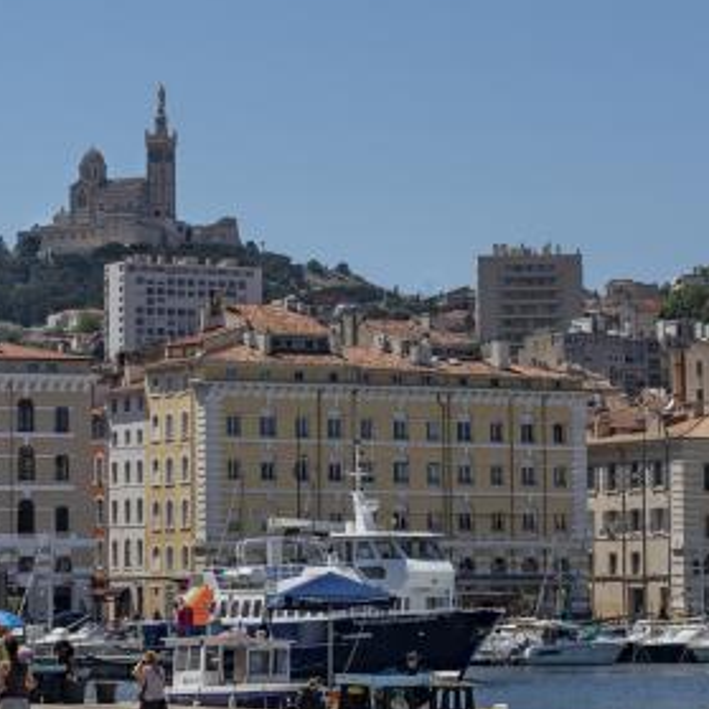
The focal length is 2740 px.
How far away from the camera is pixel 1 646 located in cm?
3204

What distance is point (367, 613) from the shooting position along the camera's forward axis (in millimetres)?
72129

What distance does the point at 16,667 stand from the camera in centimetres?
3065

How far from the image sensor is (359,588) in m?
66.1

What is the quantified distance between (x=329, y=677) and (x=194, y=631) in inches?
437

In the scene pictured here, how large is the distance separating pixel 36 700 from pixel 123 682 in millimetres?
17823

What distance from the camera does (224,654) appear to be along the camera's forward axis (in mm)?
65529

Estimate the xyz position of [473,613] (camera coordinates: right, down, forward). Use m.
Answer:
(3.12, 6.80, 72.24)

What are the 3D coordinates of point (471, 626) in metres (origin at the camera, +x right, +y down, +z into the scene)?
(3.00, 7.00, 70.91)

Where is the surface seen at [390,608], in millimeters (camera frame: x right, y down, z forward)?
(940, 6753, 73043)

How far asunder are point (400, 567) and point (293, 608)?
6345 millimetres

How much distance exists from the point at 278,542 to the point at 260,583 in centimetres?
125

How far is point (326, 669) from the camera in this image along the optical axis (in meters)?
67.7

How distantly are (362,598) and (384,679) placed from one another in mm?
19082

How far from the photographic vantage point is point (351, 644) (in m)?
69.0

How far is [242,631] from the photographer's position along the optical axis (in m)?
69.3

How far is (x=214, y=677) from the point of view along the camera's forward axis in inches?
2560
